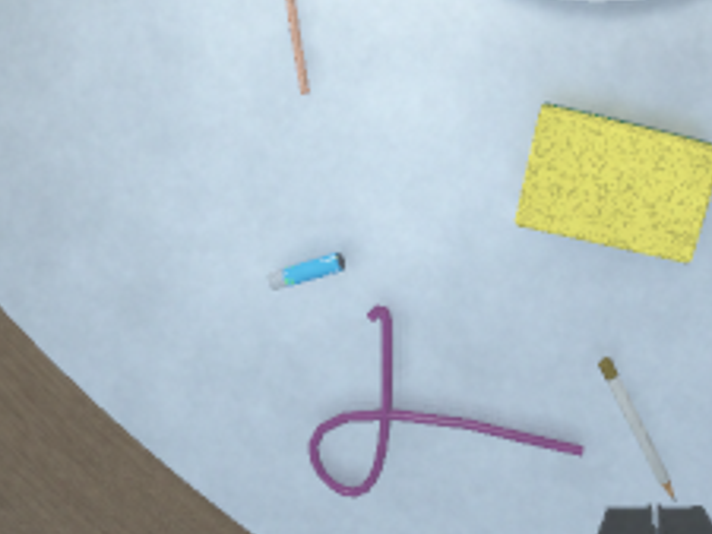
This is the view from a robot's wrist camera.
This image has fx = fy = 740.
Q1. Depth check: which is nearer the camera, the sponge at column 618, row 184 or the battery at column 305, row 270?
A1. sponge

Q2. Need depth of the pencil at column 634, row 421 from the camera. Use inches.
A2. 15.0

Q3. The spot at column 583, row 472 and the spot at column 530, row 222: which is further from the camera?
A3. spot at column 583, row 472

